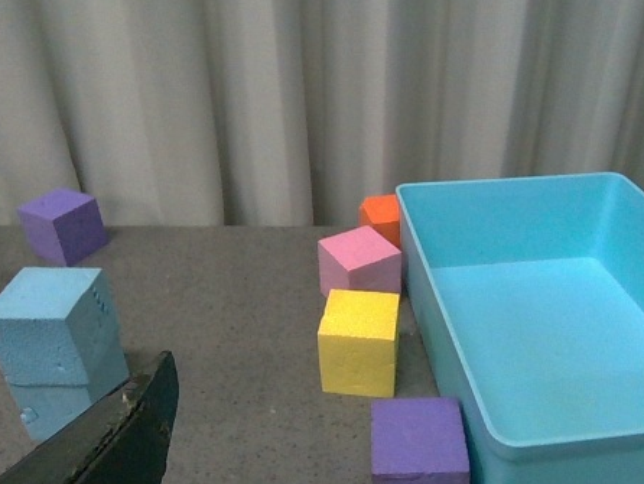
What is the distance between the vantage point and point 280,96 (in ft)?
2.103

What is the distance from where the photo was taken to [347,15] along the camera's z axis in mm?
629

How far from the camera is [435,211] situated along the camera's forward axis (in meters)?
0.589

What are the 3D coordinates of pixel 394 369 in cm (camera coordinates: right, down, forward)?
(5.8, 10.1, 45.5)

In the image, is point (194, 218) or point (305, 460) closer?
point (305, 460)

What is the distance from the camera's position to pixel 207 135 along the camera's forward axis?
680mm

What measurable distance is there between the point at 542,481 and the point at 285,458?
18.1cm

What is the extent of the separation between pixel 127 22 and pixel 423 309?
1.361 ft

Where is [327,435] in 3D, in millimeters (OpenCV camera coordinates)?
(4, 145, 432)

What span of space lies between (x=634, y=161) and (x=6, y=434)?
0.701 m

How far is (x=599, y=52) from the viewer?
1.964 feet

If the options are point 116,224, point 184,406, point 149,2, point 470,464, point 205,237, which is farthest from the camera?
point 116,224

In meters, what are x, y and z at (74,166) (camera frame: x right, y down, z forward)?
(-0.301, -0.092, 0.717)

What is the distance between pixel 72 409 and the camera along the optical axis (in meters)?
0.421

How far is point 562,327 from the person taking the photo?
523mm

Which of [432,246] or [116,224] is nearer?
[432,246]

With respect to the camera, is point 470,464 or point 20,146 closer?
point 470,464

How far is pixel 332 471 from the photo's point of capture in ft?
1.327

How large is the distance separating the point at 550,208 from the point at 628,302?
0.398 ft

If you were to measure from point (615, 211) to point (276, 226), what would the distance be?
1.291ft

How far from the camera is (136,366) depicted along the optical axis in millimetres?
508

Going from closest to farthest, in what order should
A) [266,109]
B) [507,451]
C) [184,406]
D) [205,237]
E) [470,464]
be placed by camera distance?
[507,451] → [470,464] → [184,406] → [266,109] → [205,237]

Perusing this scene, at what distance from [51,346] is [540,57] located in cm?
56.6
